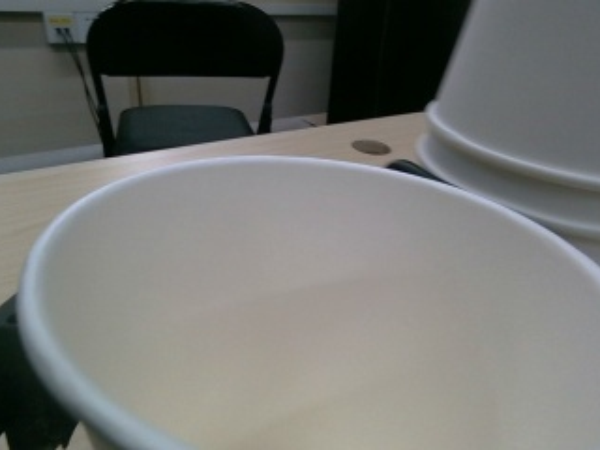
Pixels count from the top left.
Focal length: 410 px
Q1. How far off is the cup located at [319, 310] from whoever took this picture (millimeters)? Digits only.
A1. 107

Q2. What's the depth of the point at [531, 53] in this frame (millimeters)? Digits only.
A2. 114

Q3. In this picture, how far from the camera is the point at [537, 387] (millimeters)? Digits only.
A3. 74

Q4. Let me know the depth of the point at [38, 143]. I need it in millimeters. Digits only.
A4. 1338

